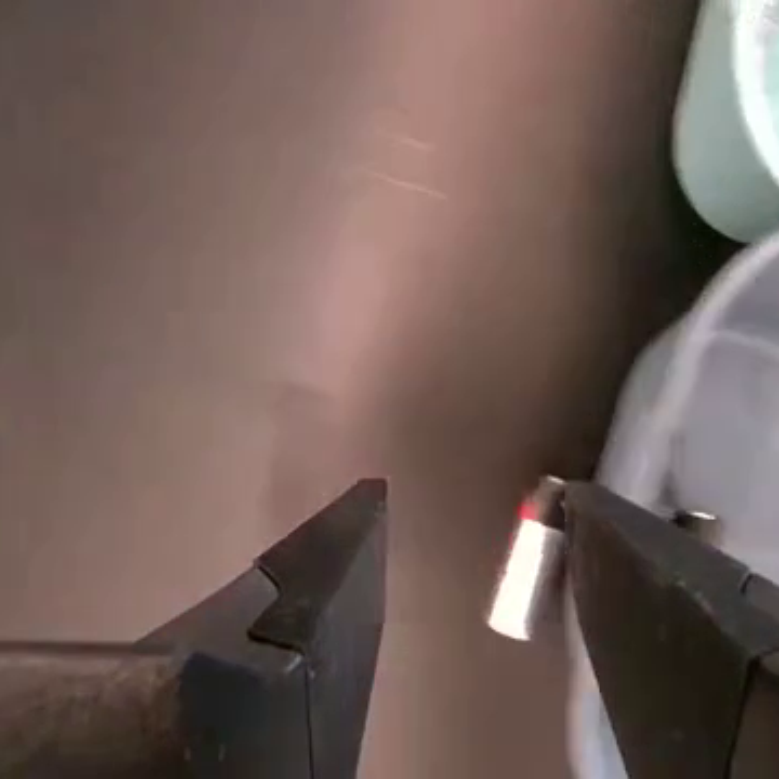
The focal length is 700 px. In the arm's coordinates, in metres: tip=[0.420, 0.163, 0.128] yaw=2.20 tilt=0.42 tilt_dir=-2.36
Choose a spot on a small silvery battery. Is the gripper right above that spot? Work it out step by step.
Small silvery battery: pixel (526, 576)
Spot straight below the gripper: (473, 479)
Error right in the picture ≈ 0.017 m
Error up in the picture ≈ -0.031 m
Picture right, in the arm's axes = (cos(yaw), sin(yaw)) = (cos(2.20), sin(2.20)) = (-0.589, 0.808)
Picture up, in the arm's axes = (-sin(yaw), cos(yaw)) = (-0.808, -0.589)
Move = error right × picture right + error up × picture up = 0.017 × (-0.589, 0.808) + (-0.031) × (-0.808, -0.589) = (0.015, 0.032) m
Goal = tip + move = (0.420, 0.163) + (0.015, 0.032) = (0.435, 0.195) m
Length of the move = √(0.015² + 0.032²) = 0.035 m
Lined up (within 0.02 m)? 0.035 ≥ 0.02, so no
